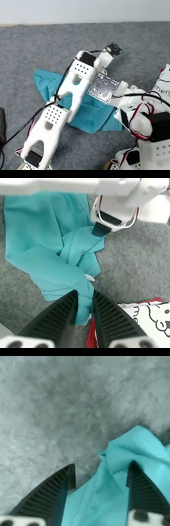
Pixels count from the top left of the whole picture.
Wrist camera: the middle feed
point-to-point distance the white printed shirt @ column 148, row 316–the teal shirt @ column 42, row 238 (cm):
24.6
point-to-point distance point column 121, row 232–point column 134, row 310 (cm):
16.0
point-to-point distance point column 89, row 275–point column 13, row 267 (cm):
12.9
point-to-point distance point column 81, row 250–point column 52, row 315 (cm):
19.2
camera distance difference the white printed shirt @ column 148, row 316 vs the teal shirt @ column 42, row 238 (cm):
5.4
depth of point column 13, row 267 (cm):
26.4
nearest to cam (point column 52, row 315|point column 134, row 310):
point column 52, row 315
